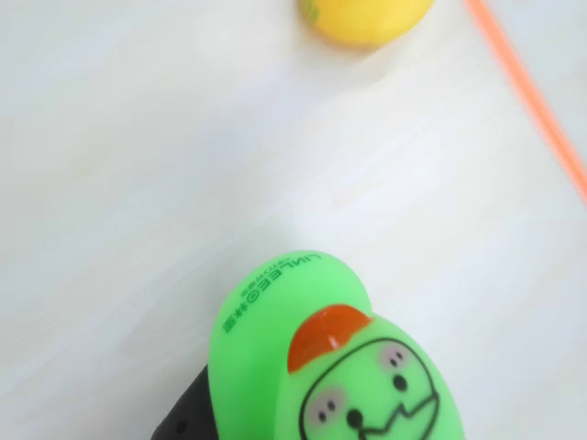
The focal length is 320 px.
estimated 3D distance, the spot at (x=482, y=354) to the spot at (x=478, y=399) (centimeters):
2.1
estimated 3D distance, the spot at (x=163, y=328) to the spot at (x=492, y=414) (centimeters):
16.2
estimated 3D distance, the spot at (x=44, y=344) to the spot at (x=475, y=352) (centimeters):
20.4
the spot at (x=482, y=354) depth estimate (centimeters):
15.9
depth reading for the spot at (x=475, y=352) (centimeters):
15.9
